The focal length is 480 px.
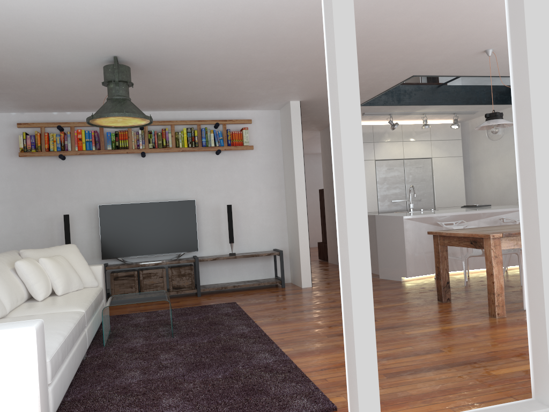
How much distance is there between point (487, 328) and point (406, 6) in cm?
259

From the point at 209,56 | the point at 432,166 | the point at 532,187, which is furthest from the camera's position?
the point at 432,166

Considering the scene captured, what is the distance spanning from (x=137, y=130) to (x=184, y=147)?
0.68 metres

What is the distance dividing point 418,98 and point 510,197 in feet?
8.04

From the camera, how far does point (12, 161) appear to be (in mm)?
6022

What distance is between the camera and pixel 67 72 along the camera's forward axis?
4.57 metres

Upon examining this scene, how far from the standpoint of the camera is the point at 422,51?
15.1ft

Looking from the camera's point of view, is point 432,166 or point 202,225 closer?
point 202,225

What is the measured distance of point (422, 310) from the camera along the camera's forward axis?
459cm

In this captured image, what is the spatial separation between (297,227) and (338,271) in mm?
1695

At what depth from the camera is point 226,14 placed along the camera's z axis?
3459 millimetres

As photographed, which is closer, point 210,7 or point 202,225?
point 210,7

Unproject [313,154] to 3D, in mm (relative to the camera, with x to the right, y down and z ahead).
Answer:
(1054, -1403, 12889)

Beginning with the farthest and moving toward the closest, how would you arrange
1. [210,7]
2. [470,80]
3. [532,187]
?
1. [470,80]
2. [210,7]
3. [532,187]

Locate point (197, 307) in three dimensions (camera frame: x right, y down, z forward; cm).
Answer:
(-87, 115, 537)

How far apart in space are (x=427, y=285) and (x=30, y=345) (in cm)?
484

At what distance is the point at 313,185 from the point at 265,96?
699cm

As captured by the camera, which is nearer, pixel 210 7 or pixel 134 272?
pixel 210 7

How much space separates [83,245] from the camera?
621 cm

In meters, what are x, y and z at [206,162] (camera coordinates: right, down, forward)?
(-0.94, -0.61, 6.62)

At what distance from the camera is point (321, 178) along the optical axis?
42.5 feet

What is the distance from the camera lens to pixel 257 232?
6.78 metres

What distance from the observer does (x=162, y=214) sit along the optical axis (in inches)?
247
